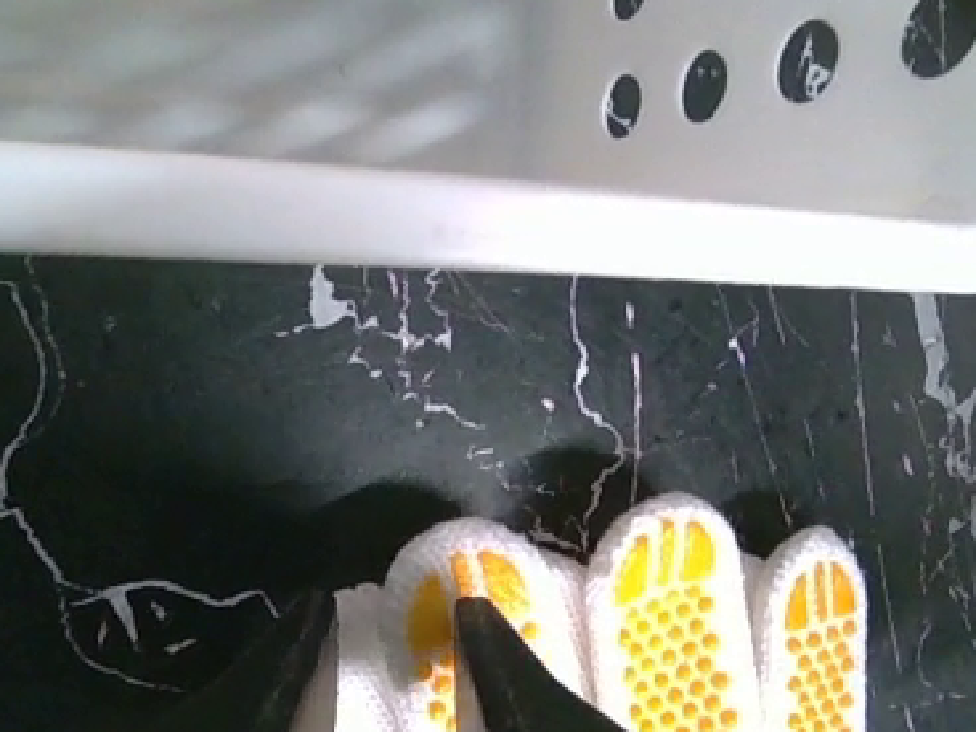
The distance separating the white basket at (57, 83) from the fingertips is 8 cm.
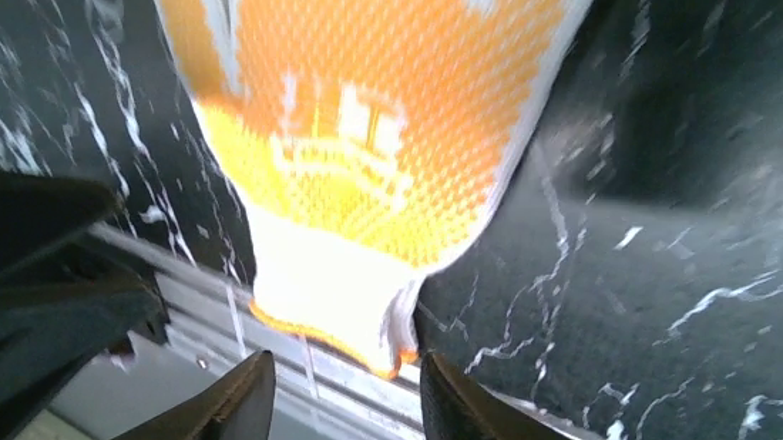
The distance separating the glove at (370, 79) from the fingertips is 8 cm.
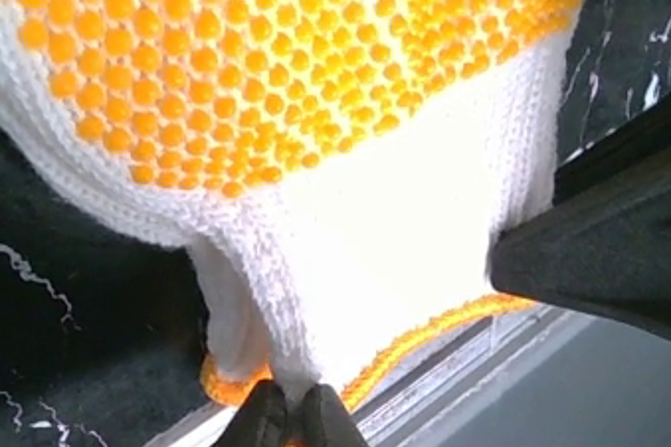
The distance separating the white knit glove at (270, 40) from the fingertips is 7 cm.
